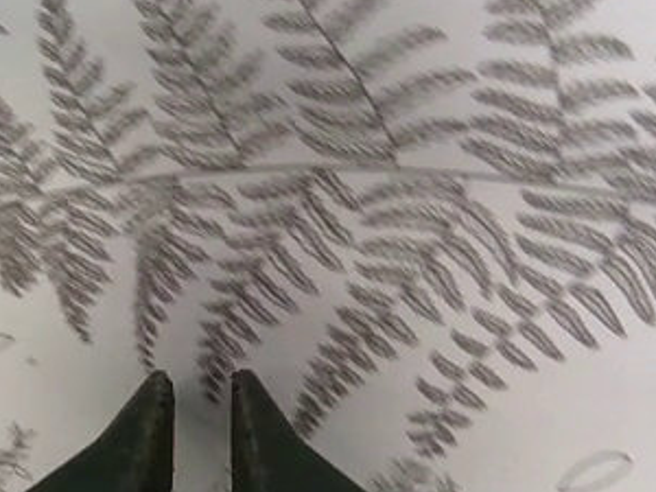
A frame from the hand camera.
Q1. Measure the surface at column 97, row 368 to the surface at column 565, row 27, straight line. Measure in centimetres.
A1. 9.6cm

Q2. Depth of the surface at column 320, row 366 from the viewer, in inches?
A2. 5.9in

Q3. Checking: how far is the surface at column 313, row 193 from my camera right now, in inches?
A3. 5.7in

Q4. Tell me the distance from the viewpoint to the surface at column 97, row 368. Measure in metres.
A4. 0.151m

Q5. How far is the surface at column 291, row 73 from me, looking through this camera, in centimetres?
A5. 14.0cm

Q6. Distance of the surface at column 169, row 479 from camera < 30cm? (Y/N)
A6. Y

